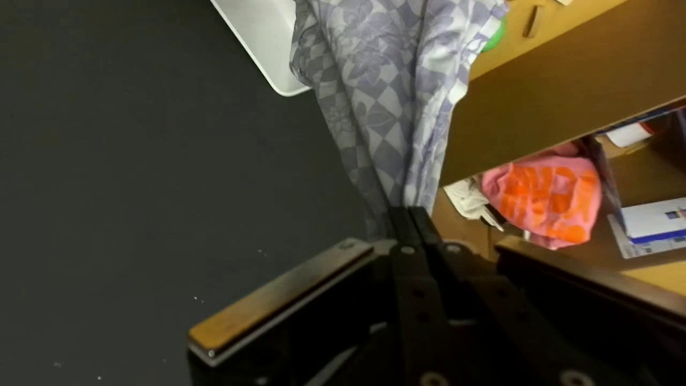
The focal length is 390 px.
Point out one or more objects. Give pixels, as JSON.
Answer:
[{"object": "patterned cloth", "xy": [382, 81]}]

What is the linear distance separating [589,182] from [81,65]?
0.73 m

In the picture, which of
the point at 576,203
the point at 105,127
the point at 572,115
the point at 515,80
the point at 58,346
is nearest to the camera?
the point at 58,346

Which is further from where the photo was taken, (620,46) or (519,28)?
(519,28)

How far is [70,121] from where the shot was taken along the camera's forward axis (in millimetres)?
464

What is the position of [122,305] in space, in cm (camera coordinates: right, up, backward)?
(-25.0, -12.8, -44.7)

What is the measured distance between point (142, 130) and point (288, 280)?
48.5 cm

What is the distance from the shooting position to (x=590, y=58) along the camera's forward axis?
2.010ft

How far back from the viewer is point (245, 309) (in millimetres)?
95

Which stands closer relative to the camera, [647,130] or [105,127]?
[105,127]

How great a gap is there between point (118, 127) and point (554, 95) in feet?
2.06

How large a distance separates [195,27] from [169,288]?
39.4 centimetres

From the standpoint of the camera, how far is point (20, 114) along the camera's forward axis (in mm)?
436

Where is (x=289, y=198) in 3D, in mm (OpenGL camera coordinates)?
(-84, -8, -616)

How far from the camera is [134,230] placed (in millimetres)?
474

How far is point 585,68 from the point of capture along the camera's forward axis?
23.87 inches

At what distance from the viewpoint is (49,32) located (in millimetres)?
476

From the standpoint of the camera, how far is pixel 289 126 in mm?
662
